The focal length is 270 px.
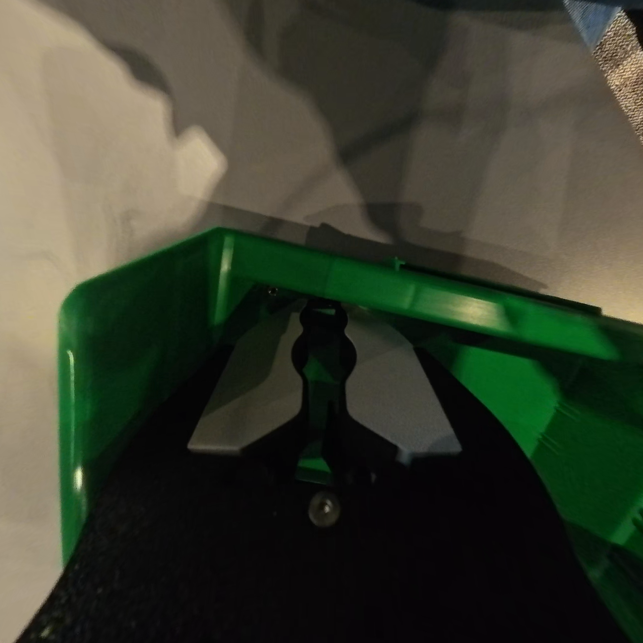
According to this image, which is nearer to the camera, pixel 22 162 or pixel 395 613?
pixel 395 613

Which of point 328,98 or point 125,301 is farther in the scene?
point 328,98

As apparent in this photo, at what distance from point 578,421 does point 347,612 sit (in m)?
0.179

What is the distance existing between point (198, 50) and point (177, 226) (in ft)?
0.247

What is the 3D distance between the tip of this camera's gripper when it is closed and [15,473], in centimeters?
24.1

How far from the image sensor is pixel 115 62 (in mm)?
119

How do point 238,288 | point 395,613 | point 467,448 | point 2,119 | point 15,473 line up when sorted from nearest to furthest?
point 395,613 < point 467,448 < point 238,288 < point 2,119 < point 15,473

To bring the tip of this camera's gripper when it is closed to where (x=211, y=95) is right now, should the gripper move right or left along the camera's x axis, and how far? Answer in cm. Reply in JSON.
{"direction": "left", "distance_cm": 5.0}

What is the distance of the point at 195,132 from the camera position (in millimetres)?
127

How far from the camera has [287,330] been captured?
0.340ft

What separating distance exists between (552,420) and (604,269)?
91 mm

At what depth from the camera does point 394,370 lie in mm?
86

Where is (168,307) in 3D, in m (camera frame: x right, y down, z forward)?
(-0.038, -0.003, 0.067)

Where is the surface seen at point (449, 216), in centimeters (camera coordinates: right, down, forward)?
(6.5, -5.3, 13.7)

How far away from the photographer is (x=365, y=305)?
98 mm

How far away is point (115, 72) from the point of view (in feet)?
0.395

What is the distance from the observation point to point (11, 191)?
13.4cm

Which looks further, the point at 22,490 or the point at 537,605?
the point at 22,490

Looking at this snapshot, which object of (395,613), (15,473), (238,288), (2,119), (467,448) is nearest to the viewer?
(395,613)

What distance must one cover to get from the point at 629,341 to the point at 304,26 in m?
0.180

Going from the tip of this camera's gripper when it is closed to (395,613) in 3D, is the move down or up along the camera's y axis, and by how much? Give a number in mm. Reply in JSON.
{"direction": "down", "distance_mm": 51}

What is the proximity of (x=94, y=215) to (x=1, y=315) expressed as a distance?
0.085 m

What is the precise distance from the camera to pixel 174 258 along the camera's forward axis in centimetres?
6.6

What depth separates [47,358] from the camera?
0.526 ft

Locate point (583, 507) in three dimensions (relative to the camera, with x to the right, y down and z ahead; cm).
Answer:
(13.8, 9.8, 14.2)

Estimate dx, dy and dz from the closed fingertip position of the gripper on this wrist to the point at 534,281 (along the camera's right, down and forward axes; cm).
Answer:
(11.5, -1.3, 0.1)

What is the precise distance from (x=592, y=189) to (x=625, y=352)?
0.085 m
